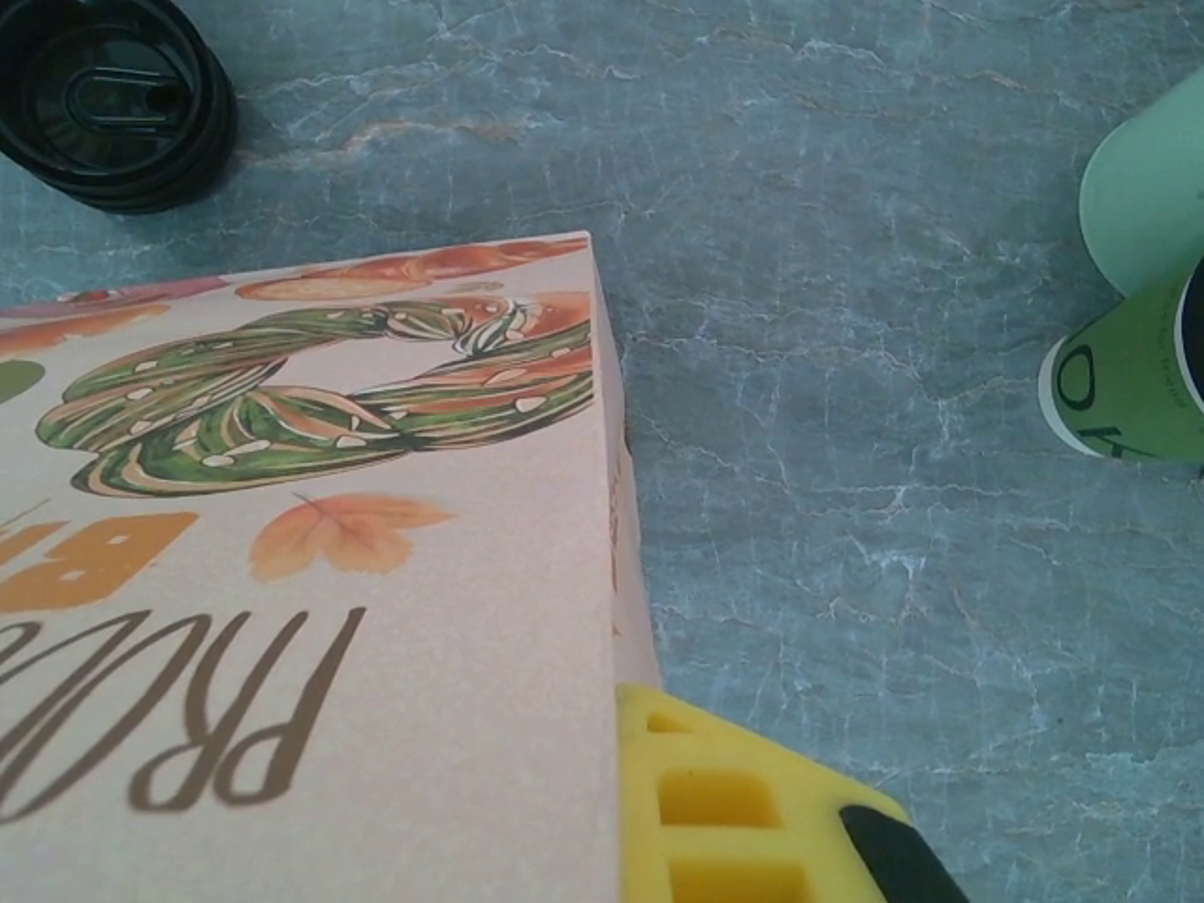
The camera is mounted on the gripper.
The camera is 0.327 m above the tabletop.
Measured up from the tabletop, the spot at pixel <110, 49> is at 0.028 m.
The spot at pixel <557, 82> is 0.000 m above the tabletop.
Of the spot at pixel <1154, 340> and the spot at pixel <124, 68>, the spot at pixel <1154, 340> is higher.
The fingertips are 0.231 m off the tabletop.
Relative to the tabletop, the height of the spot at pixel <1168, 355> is 0.093 m.
